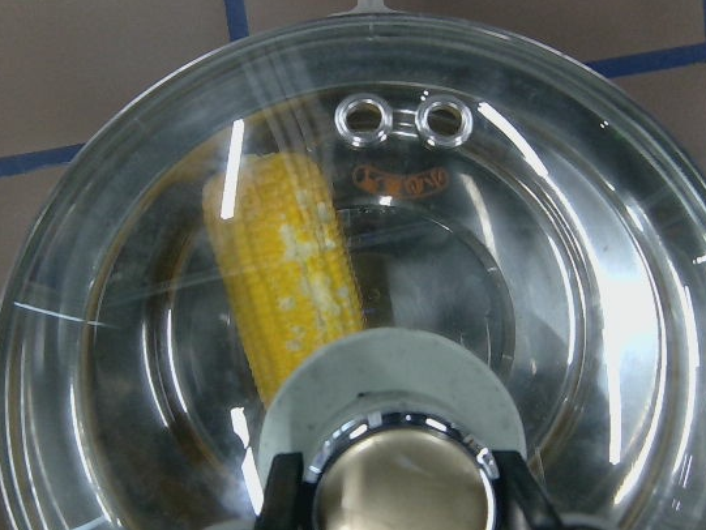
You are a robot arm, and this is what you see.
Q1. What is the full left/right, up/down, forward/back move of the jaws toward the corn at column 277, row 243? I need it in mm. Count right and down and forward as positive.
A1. (-39, -59, 72)

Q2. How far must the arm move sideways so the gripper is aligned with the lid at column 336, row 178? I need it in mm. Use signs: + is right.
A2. -18

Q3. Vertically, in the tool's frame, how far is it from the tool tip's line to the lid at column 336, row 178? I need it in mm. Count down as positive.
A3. -83

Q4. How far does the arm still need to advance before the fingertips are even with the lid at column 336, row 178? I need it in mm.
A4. 75

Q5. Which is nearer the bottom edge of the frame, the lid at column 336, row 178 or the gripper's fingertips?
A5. the gripper's fingertips

